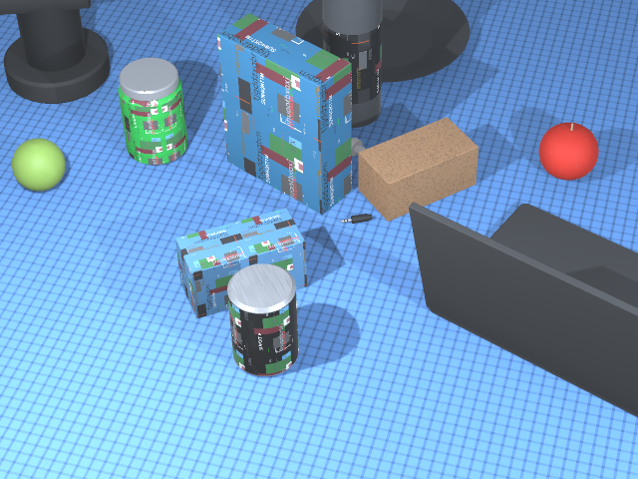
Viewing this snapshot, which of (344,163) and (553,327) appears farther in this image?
(344,163)

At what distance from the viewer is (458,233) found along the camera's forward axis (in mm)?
1441

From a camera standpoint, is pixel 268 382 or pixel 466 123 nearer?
pixel 268 382

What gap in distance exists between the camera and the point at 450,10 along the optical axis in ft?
6.664

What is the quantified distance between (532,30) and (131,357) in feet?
2.637

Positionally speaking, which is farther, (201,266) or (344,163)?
(344,163)

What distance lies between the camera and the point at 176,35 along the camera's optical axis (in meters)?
2.027

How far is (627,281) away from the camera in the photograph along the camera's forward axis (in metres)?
1.640

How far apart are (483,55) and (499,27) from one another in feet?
0.237

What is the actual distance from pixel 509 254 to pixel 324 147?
1.143 ft

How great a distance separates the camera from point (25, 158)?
1.745 m

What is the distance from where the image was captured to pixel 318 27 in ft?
6.614

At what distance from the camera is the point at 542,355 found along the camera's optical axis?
5.038 feet

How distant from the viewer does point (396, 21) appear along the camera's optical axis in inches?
80.13

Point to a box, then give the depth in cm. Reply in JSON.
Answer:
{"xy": [237, 252], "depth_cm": 159.5}

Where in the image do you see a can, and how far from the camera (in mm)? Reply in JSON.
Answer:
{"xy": [263, 319], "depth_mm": 1492}

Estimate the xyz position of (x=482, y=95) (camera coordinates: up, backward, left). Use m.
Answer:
(0.196, -1.915, -0.223)

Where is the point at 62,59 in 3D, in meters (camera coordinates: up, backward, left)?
(0.243, -1.903, 0.347)

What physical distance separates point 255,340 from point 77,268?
290 mm
